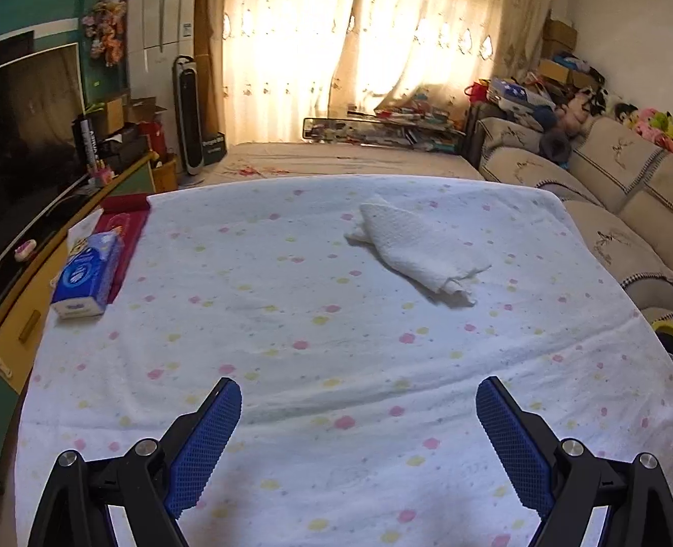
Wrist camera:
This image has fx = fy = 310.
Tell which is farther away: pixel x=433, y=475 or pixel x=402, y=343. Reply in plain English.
That's pixel x=402, y=343.

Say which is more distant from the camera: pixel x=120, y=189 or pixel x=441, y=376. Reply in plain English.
Pixel x=120, y=189, I'd say.

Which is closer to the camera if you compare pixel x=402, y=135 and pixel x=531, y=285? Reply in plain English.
Should be pixel x=531, y=285.

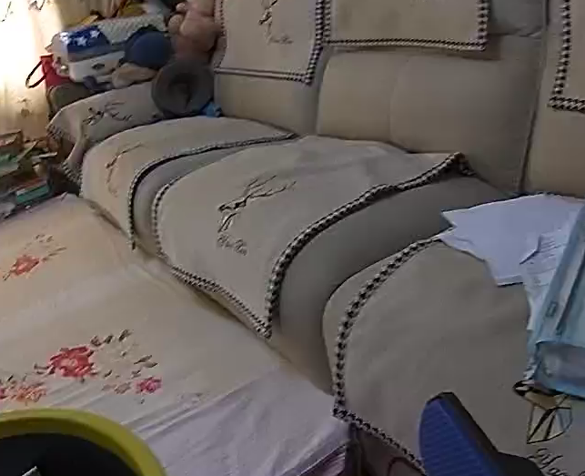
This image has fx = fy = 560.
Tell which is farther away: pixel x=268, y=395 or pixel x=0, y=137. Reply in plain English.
That's pixel x=0, y=137.

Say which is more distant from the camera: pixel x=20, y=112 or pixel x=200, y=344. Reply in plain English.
Pixel x=20, y=112, I'd say.

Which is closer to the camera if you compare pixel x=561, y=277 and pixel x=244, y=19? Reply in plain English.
Should be pixel x=561, y=277.

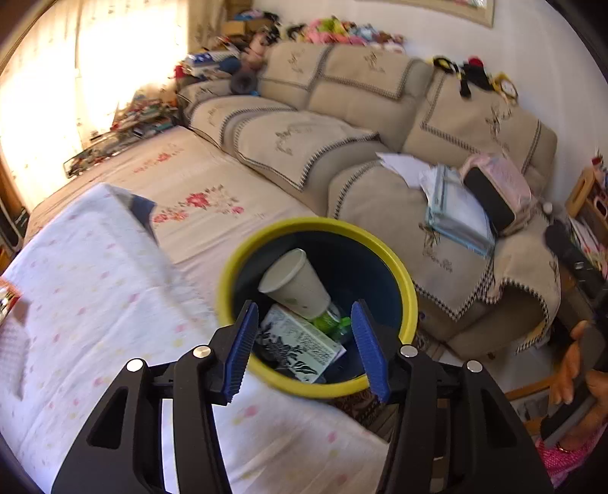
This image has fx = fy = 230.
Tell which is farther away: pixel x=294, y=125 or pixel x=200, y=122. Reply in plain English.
That's pixel x=200, y=122.

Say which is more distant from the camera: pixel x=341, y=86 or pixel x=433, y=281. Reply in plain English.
Pixel x=341, y=86, I'd say.

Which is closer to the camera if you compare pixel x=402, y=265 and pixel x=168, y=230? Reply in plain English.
Should be pixel x=402, y=265.

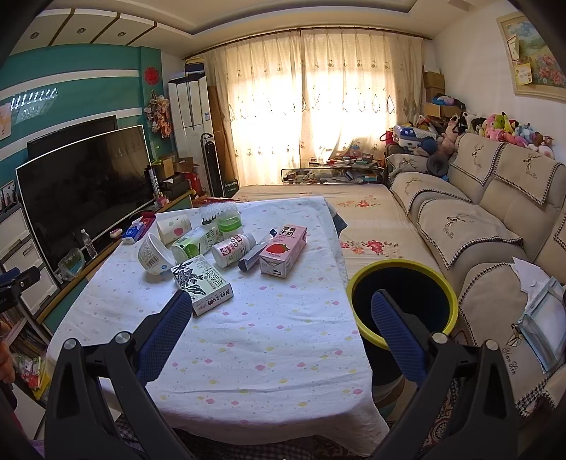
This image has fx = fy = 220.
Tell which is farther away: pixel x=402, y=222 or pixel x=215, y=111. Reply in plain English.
That's pixel x=215, y=111.

